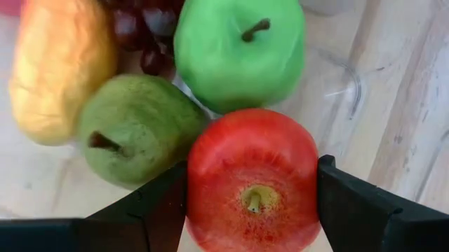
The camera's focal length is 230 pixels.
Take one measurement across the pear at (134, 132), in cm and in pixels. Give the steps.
Actual size ≈ 6.2 cm
Edges: (97, 174), (176, 86)
Apparent size = √((176 - 97)² + (174 - 86)²) = 118 px
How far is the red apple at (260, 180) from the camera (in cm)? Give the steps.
Actual size ≈ 5.4 cm
Edges: (188, 180), (316, 180)
Apparent size = 316 - 188 = 128 px
Distance = focal length × actual size / apparent size = 230 × 5.4 / 128 = 9.7 cm
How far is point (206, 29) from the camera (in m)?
0.11
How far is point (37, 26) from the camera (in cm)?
12.5
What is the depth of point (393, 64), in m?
0.18
